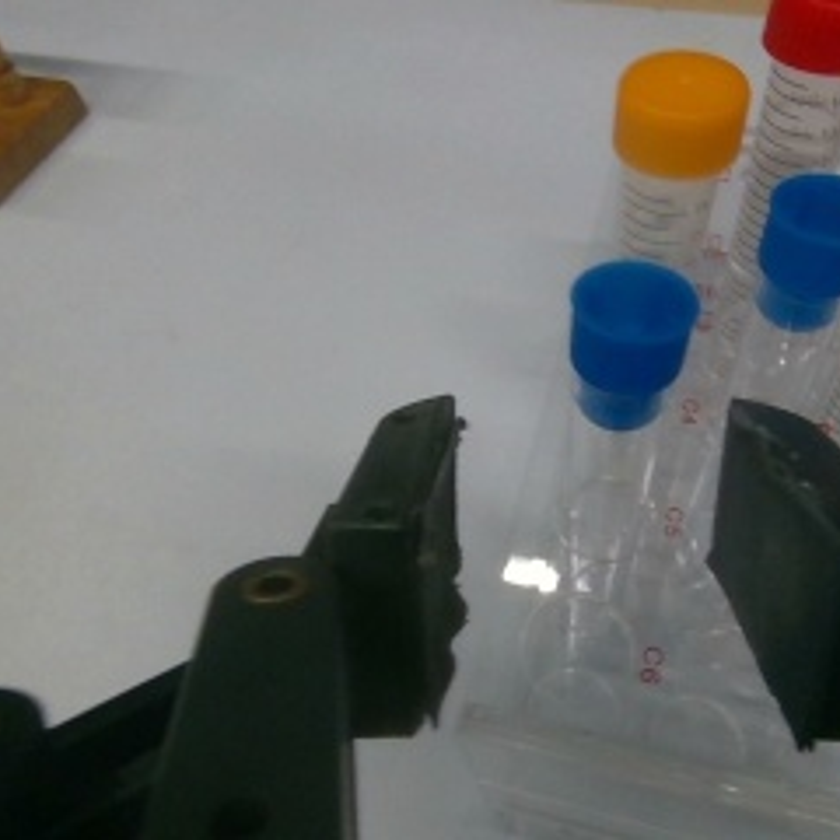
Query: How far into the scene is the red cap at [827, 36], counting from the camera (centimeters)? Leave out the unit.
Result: 12.0
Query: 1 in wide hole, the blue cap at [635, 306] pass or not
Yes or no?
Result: yes
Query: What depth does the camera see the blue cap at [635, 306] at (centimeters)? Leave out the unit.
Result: 10.0
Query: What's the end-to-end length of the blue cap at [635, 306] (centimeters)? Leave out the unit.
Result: 2.3
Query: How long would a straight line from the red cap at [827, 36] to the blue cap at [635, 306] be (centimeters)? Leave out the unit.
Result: 6.1
